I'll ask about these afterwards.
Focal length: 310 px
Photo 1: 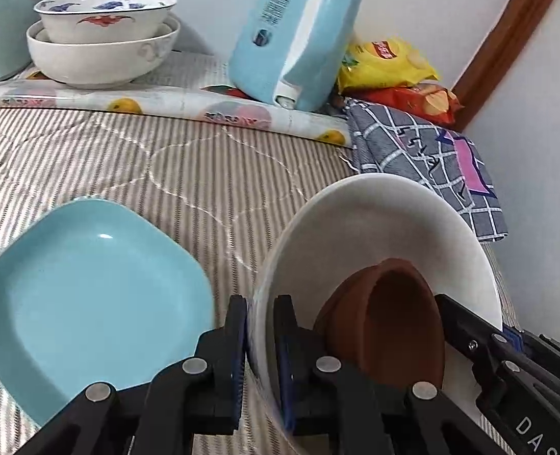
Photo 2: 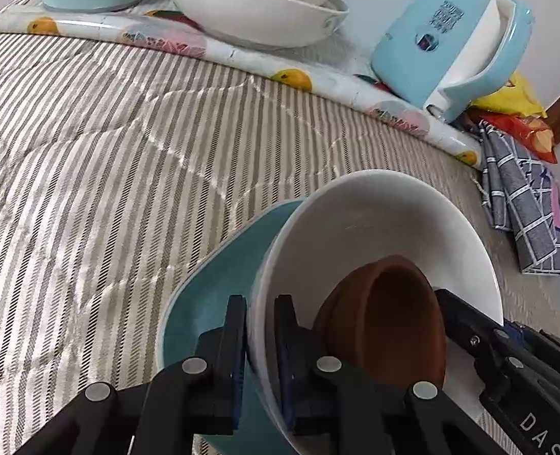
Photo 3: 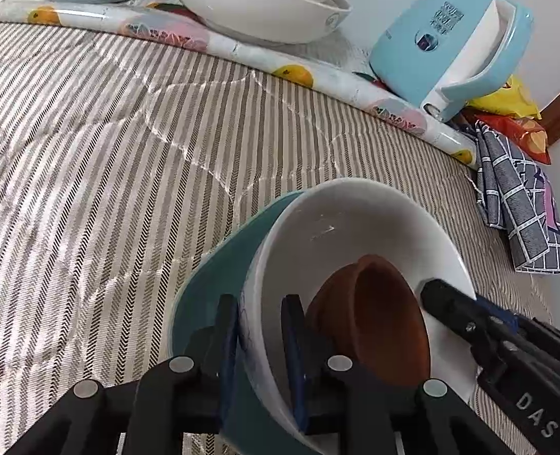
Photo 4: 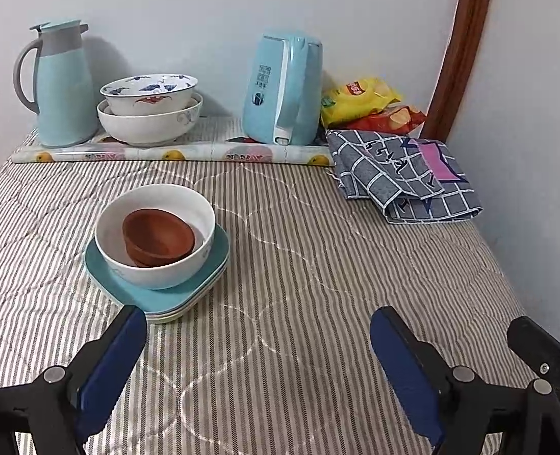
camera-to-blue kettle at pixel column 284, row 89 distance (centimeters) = 44.0
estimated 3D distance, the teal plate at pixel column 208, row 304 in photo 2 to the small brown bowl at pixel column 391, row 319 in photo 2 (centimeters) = 8.1
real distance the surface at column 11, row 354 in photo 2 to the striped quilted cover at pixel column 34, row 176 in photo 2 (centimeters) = 10.6
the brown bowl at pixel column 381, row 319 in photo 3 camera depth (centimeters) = 13.4
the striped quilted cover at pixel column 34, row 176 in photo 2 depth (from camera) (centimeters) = 14.7
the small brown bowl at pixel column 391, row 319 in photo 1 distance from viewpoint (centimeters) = 12.9
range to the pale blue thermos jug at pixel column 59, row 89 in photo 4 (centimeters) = 41.0
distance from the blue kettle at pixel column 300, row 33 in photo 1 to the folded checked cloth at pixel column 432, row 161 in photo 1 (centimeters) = 23.9
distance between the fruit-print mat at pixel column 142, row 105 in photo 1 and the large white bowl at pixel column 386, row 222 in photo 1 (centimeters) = 27.5
